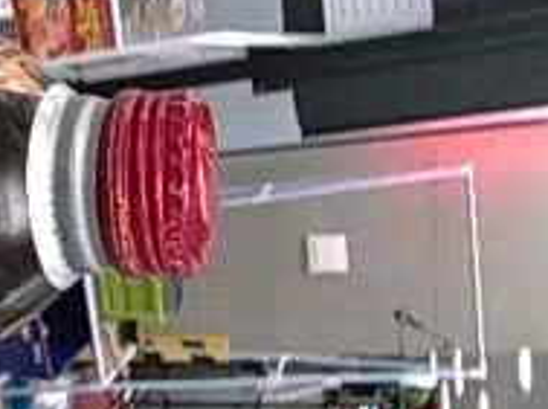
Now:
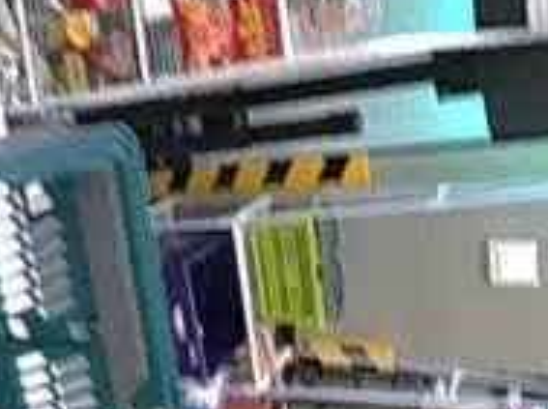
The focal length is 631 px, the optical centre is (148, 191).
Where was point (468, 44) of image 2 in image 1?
[277, 44]
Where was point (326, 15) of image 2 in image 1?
[155, 13]
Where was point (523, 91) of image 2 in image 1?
[325, 89]
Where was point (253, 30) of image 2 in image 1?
[90, 27]
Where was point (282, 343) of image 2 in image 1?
[126, 341]
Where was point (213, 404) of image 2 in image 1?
[60, 408]
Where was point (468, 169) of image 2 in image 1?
[288, 170]
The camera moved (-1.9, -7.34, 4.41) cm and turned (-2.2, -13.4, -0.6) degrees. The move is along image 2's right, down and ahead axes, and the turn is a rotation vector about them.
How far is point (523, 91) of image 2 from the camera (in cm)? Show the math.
In image 1: (325, 89)
Lens distortion: small
Without the rotation = (325, 89) rotated by (2.2, 13.4, 0.6) degrees = (502, 55)
Disparity in y = 55 - 91 = -36 px
Pixels from centre = 55 - 191 = -136 px
Depth = (focal length · move down - pixels from centre · move ahead) / disparity = (631 · (-7.34) - (-136) · 4.41) / (-36) = (-4631.54 - (-599.76)) / (-36) = -4031.78 / (-36) = 112.0 cm
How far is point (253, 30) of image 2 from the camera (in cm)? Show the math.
In image 1: (90, 27)
Lens distortion: small
Without the rotation = (90, 27) rotated by (2.2, 13.4, 0.6) degrees = (240, 0)
Disparity in y = 0 - 30 = -30 px
Pixels from centre = 0 - 191 = -191 px
Depth = (focal length · move down - pixels from centre · move ahead) / disparity = (631 · (-7.34) - (-191) · 4.41) / (-30) = (-4631.54 - (-842.31)) / (-30) = -3789.23 / (-30) = 126.3 cm
